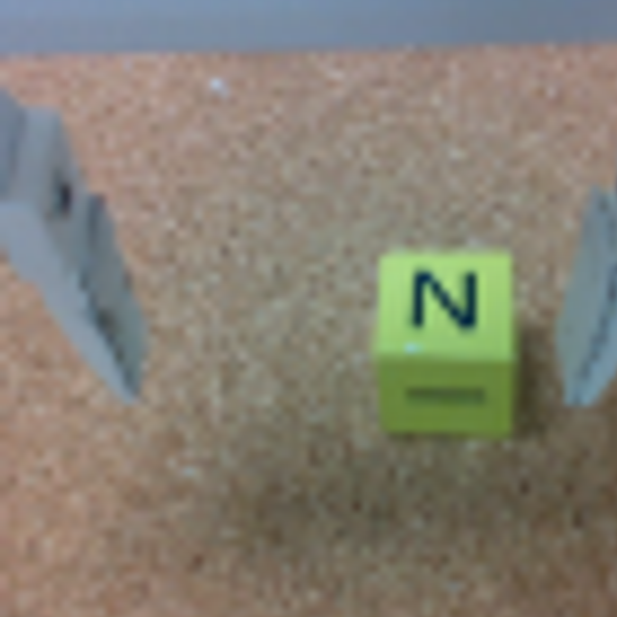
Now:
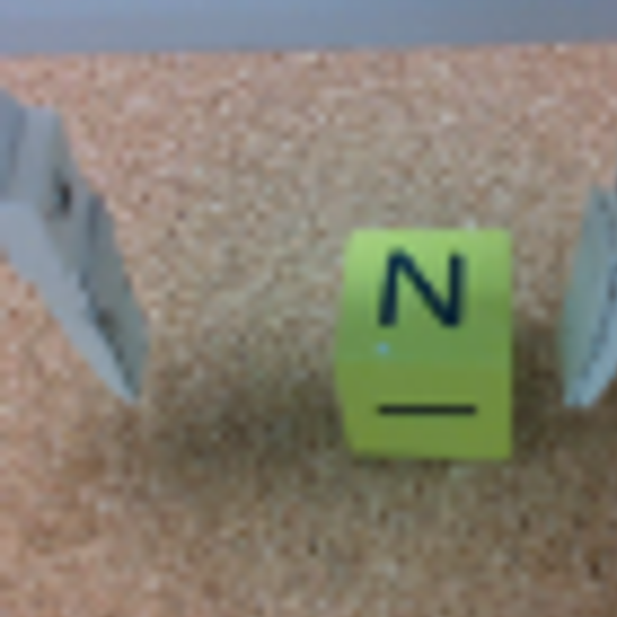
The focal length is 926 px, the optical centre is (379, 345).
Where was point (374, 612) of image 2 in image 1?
[406, 555]
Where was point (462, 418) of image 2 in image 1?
[475, 401]
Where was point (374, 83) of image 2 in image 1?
[391, 120]
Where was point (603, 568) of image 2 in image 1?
[586, 520]
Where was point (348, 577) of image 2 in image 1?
[384, 529]
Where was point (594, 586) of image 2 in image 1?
[580, 533]
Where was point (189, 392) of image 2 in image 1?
[247, 382]
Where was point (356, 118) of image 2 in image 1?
[377, 151]
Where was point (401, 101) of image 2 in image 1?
[414, 135]
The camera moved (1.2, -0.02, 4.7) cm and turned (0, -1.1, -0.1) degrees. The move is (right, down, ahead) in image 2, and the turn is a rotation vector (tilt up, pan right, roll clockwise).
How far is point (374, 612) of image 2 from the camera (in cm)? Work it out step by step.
In image 1: (406, 555)
Lens distortion: small
With the camera's turn undone = (406, 555) rotated by (0, 1.1, 0.1) degrees = (423, 555)
Parallax in y = 555 - 612 = -57 px
Pixels from centre = 555 - 345 = 210 px
Depth = (focal length × move down - pixels from centre × move ahead) / parallax = (926 × (-0.02) - 210 × 4.7) / (-57) = (-18.52 - 987) / (-57) = -1005.52 / (-57) = 17.6 cm
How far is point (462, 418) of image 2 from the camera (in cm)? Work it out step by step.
In image 1: (475, 401)
Lens distortion: small
With the camera's turn undone = (475, 401) rotated by (0, 1.1, 0.1) degrees = (493, 401)
Parallax in x = 493 - 462 = 31 px
Pixels from centre = 493 - 379 = 114 px
Depth = (focal length × move right - pixels from centre × move ahead) / parallax = (926 × 1.2 - 114 × 4.7) / 31 = (1111.2 - 535.8) / 31 = 575.4 / 31 = 18.6 cm
